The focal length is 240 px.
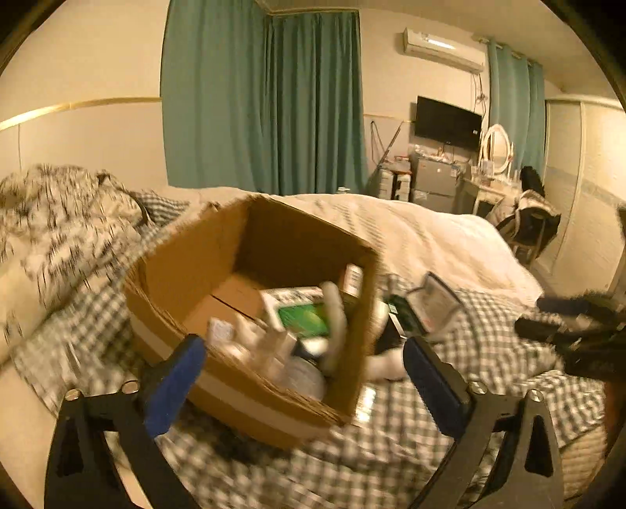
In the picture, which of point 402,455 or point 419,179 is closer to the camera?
point 402,455

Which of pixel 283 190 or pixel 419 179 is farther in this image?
pixel 283 190

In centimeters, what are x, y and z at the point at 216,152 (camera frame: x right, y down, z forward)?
(-58.0, -77.0, 140.0)

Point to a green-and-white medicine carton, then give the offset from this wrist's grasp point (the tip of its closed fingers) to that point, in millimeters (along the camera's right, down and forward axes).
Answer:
(302,313), offset (-1, 21, 164)

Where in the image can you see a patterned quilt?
[58, 228]

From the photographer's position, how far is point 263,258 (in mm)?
422

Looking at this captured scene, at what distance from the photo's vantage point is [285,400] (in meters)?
0.14

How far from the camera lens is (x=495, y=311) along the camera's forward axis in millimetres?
318

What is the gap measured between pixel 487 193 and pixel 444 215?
1.52 m

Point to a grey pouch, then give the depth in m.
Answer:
[433,302], 0.358 m

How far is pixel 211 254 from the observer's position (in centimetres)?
33.2

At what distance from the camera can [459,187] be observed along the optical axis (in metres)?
1.96

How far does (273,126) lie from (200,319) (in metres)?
2.44

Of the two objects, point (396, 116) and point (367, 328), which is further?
point (396, 116)

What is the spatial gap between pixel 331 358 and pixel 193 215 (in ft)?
2.17

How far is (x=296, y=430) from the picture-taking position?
0.512ft

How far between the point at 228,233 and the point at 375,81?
2.40 m

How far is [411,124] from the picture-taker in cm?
187.7

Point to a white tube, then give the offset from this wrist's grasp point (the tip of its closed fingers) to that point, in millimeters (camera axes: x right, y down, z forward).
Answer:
[336, 325], offset (37, 30, 135)

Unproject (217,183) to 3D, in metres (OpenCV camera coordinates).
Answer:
(-0.587, -0.576, 1.495)

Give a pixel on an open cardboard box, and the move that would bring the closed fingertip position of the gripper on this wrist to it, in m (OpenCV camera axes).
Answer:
(195, 266), offset (-0.146, -0.037, 0.174)

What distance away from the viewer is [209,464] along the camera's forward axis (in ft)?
0.52
